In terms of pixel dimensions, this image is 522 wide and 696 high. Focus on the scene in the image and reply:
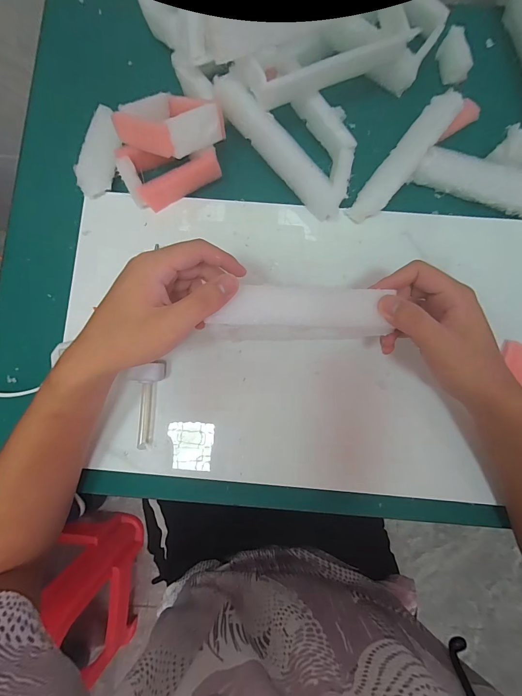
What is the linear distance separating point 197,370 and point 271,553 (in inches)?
10.16

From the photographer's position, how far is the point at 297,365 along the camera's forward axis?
0.330 meters

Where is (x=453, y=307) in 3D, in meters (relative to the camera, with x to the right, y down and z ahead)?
(0.147, -0.031, 0.237)

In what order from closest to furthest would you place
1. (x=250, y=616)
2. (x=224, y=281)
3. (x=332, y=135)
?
(x=224, y=281), (x=250, y=616), (x=332, y=135)

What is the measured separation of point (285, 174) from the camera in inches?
13.06

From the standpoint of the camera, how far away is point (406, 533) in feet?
3.382

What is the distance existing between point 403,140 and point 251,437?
1.168ft

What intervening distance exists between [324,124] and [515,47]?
0.253m

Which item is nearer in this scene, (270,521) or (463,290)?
(463,290)

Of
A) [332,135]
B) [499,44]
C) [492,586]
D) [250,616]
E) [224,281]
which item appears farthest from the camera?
[492,586]

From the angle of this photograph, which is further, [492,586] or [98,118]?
[492,586]

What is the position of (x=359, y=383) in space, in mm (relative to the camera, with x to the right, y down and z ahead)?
(101, 37, 323)

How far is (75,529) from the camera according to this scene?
911mm

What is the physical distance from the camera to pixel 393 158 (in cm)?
33.5

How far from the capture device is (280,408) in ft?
1.078

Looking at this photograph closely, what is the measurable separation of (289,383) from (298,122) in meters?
0.292

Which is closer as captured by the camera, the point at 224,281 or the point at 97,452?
the point at 224,281

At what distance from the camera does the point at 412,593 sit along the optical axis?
1.414 ft

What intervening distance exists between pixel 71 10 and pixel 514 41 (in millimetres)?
528

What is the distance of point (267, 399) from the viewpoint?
1.079 ft

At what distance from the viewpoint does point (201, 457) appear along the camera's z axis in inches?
12.63

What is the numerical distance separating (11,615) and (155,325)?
24.1cm

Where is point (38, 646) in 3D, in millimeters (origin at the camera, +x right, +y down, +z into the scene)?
(-158, 213, 222)
